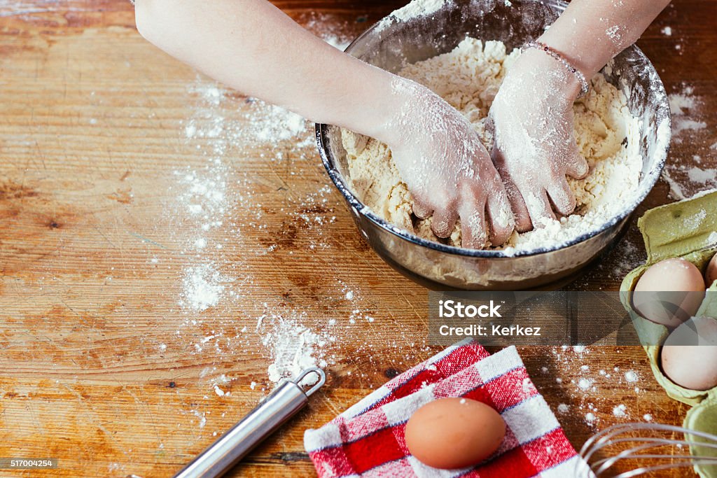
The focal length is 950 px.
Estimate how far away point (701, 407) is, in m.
0.547
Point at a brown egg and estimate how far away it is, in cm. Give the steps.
Pixel: (454, 433)
Edge pixels: (406, 437), (505, 427)
Span in the image = √((505 − 406)² + (437 − 427)²) = 100 px
Physical span ≈ 5.7 cm
Distance from the camera = focal length × physical span / span in the image = 950 × 5.7 / 100 = 54.1 cm
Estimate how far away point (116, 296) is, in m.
0.643
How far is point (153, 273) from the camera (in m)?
0.650
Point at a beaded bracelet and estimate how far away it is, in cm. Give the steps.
Pixel: (562, 61)
Edge pixels: (532, 40), (589, 87)
Span in the image = √((589 − 532)² + (87 − 40)²) = 74 px
Physical span ≈ 4.7 cm
Distance from the camera = focal length × physical span / span in the image = 950 × 4.7 / 74 = 60.3 cm
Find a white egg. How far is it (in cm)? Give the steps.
Pixel: (669, 292)
Edge pixels: (636, 311), (701, 273)
Span in the image = √((701 − 636)² + (311 − 273)²) = 75 px
Physical span ≈ 4.5 cm
Distance from the camera = focal length × physical span / span in the image = 950 × 4.5 / 75 = 57.0 cm
